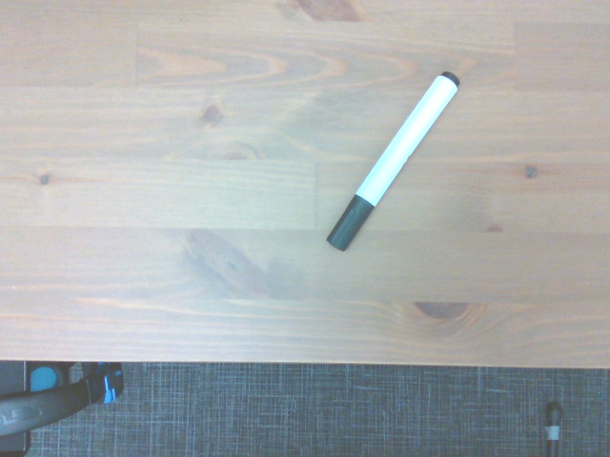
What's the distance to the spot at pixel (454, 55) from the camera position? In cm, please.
37.2cm
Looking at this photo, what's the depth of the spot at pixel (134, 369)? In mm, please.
997mm
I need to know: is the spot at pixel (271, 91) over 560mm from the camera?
no
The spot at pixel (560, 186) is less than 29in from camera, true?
yes
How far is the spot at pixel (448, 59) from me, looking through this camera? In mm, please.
372mm
